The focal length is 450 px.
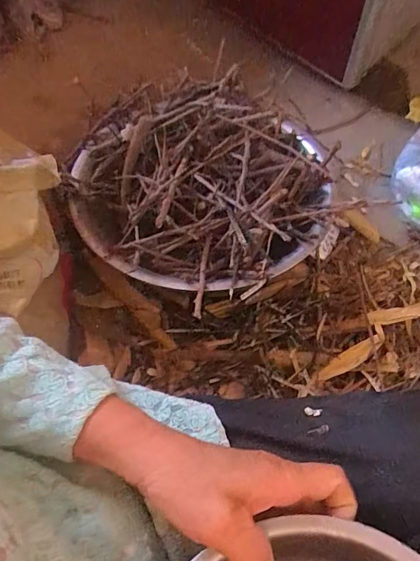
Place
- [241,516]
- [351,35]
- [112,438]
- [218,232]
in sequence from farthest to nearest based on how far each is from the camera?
1. [351,35]
2. [218,232]
3. [112,438]
4. [241,516]

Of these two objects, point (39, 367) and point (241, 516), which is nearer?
point (241, 516)

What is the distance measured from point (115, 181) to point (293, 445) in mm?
544

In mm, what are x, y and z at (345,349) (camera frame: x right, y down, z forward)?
(217, 110, 694)

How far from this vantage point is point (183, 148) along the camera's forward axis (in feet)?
2.309

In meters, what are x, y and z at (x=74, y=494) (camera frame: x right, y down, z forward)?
(-0.088, 0.140, 0.286)

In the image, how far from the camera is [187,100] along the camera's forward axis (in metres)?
0.703

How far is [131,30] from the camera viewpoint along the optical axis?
97.7cm

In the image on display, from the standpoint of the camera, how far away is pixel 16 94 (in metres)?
0.973

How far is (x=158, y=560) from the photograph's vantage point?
27.5 cm

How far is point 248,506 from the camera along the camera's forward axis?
0.774 feet

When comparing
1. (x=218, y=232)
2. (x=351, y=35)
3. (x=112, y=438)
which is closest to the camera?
(x=112, y=438)

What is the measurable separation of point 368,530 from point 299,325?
48.0cm

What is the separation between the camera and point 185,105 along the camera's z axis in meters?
0.702

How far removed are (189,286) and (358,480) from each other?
0.374 metres

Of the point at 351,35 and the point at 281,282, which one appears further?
the point at 351,35

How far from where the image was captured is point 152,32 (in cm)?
95.3

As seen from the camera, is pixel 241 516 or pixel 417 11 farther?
pixel 417 11

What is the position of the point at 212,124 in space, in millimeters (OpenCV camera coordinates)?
(5, -229, 694)

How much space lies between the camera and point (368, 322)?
0.709 m

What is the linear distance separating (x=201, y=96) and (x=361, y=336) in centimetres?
44.6

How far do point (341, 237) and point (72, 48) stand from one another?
68.9 cm

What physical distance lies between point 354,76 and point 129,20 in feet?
1.497
